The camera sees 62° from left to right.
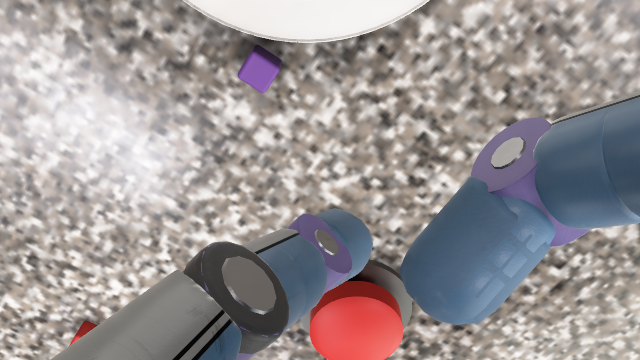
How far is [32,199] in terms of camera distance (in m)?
0.31

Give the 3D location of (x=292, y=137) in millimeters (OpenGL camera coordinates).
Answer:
(-15, 23, -288)

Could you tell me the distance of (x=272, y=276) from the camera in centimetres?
10.8

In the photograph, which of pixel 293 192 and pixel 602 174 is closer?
pixel 602 174

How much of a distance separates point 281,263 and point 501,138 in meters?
0.06

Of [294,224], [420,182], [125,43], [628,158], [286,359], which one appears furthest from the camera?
[286,359]

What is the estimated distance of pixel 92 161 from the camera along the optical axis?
29.7 centimetres

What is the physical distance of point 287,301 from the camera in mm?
106

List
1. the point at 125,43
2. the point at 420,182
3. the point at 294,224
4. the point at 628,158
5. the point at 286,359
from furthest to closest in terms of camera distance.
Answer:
1. the point at 286,359
2. the point at 420,182
3. the point at 125,43
4. the point at 294,224
5. the point at 628,158

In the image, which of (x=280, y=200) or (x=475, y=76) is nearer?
(x=475, y=76)

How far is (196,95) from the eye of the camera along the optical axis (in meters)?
0.28

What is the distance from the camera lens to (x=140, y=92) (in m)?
0.28

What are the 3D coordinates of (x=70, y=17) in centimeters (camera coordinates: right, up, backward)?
(-12.2, 7.9, -26.0)

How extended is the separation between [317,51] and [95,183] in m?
0.15

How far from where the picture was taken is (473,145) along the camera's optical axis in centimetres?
28.8

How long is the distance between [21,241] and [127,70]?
0.443ft

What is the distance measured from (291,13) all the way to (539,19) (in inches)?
4.70

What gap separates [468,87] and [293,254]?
0.18 meters

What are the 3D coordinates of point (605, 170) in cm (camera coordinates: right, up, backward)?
(4.8, 0.2, -9.0)

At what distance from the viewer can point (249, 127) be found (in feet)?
0.94

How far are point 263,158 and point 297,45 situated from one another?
66 mm

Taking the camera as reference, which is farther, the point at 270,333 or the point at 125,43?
the point at 125,43

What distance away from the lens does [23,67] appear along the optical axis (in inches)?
10.72
